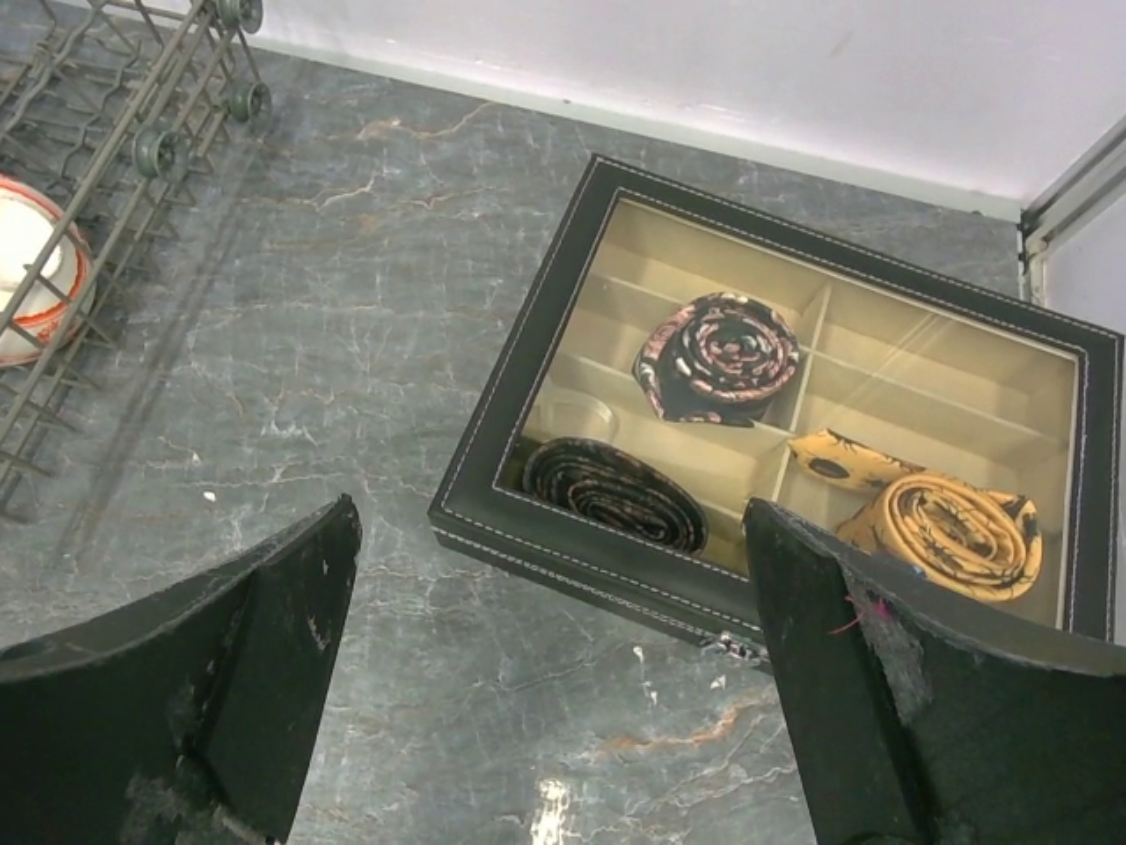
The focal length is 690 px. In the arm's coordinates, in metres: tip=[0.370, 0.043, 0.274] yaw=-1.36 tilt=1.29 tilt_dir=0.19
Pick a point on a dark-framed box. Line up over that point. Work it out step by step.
Dark-framed box: at (581, 529)
Spot straight below the gripper: (524, 650)
Gap right in the picture ≈ 0.026 m
Gap up in the picture ≈ 0.048 m
Picture right, in the arm's axes = (cos(yaw), sin(yaw)) = (cos(-1.36), sin(-1.36)) = (0.209, -0.978)
Picture up, in the arm's axes = (-sin(yaw), cos(yaw)) = (0.978, 0.209)
Move = gap right × picture right + gap up × picture up = 0.026 × (0.209, -0.978) + 0.048 × (0.978, 0.209) = (0.052, -0.015) m
Goal = tip + move = (0.370, 0.043) + (0.052, -0.015) = (0.422, 0.028) m
Distance to move = √(0.052² + (-0.015)²) = 0.054 m
Lined up already (within 0.02 m)? 0.054 ≥ 0.02, so no
